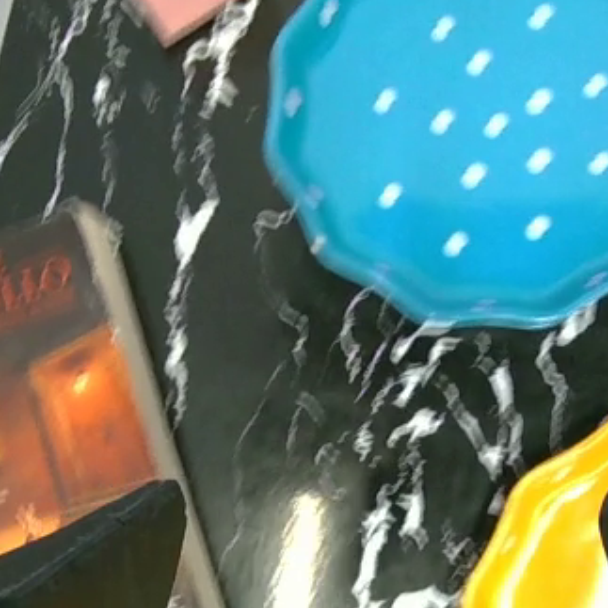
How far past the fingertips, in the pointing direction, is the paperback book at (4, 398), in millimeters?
120 millimeters
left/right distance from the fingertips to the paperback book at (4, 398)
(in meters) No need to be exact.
0.17 meters to the left
